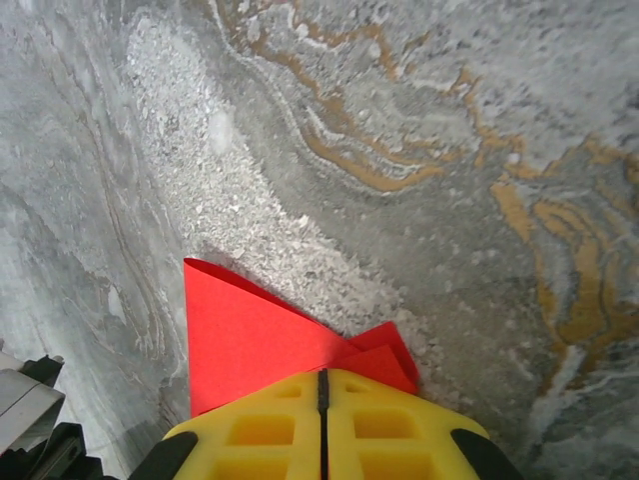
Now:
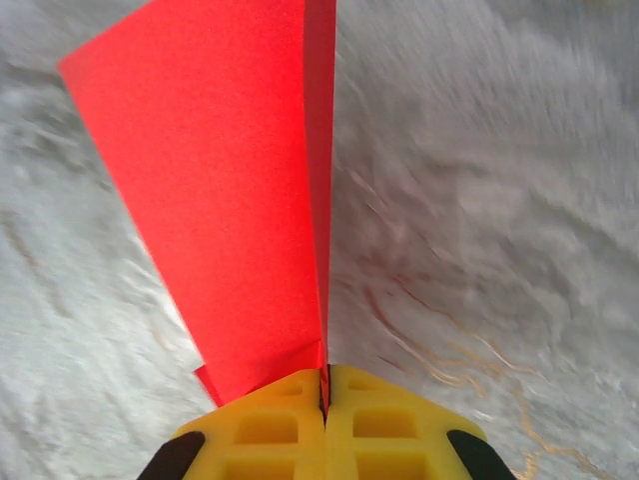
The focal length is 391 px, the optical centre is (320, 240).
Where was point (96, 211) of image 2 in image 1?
[68, 335]
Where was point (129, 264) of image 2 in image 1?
[94, 392]
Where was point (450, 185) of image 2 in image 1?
hidden
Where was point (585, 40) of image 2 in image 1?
[373, 254]
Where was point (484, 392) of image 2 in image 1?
out of view
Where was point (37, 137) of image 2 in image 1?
[28, 254]
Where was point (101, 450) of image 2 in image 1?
out of view
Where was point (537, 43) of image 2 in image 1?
[320, 245]
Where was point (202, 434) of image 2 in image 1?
on the gripper
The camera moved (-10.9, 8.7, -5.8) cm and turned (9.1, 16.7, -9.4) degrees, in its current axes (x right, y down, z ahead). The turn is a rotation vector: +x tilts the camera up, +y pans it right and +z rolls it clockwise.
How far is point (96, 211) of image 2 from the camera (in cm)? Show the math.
In image 1: (68, 335)
Lens distortion: small
Corrected for the turn = (68, 335) rotated by (-9.1, -16.7, 9.4) degrees = (-186, 375)
Shift in x = -186 - 96 = -282 px
Pixels from centre = -186 - 320 = -506 px
Depth = (focal length * move right - pixels from centre * move ahead) / shift = (391 * (-10.9) - (-506) * (-5.8)) / (-282) = (-4261.9 - 2934.8) / (-282) = -7196.7 / (-282) = 25.5 cm
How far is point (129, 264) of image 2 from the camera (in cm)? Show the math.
In image 1: (94, 392)
Lens distortion: small
Corrected for the turn = (94, 392) rotated by (-9.1, -16.7, 9.4) degrees = (-168, 460)
Shift in x = -168 - 129 = -297 px
Pixels from centre = -168 - 320 = -488 px
Depth = (focal length * move right - pixels from centre * move ahead) / shift = (391 * (-10.9) - (-488) * (-5.8)) / (-297) = (-4261.9 - 2830.4) / (-297) = -7092.3 / (-297) = 23.9 cm
